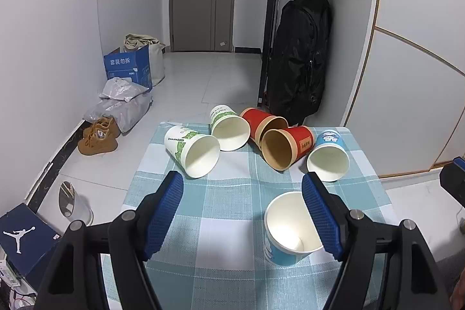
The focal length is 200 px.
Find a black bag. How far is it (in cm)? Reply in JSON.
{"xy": [300, 48], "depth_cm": 54.0}
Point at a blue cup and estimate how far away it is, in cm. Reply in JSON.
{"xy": [328, 159], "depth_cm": 30.9}
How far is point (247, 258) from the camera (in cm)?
20.2
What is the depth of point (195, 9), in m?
2.188
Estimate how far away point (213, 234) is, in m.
0.229
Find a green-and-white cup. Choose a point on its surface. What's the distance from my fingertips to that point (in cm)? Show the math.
Where the fingertips would meet: at (241, 177), depth ~ 13.1 cm
Green-and-white cup: at (178, 142), depth ~ 29.5 cm
Ahead = object depth - fingertip depth = 29.5 - 13.1 = 16.4 cm
Right of the fingertips ~ -9.7 cm
Down from the fingertips ~ -1.0 cm
Total distance = sqrt(ahead**2 + right**2 + down**2) = sqrt(16.4**2 + (-9.7)**2 + (-1.0)**2) = 19.1 cm
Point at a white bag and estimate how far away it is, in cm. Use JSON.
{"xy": [135, 41], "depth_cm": 133.8}
